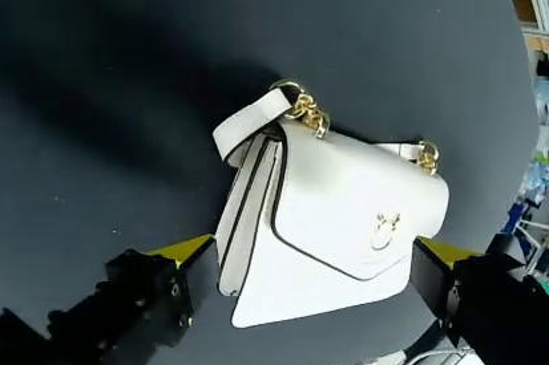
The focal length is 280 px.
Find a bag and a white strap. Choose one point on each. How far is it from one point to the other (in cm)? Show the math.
Bag: at (329, 210), depth ≈ 17.2 cm
White strap: at (230, 134), depth ≈ 15.8 cm
Gap across the image ≈ 7.4 cm
Depth gap = 17.2 − 15.8 = 1.4 cm
Straight-line distance = √(gap across the image² + depth gap²) = √(7.4² + 1.4²) = 7.5 cm
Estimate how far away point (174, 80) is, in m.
0.153
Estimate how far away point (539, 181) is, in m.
2.873
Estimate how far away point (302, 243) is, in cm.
16.5
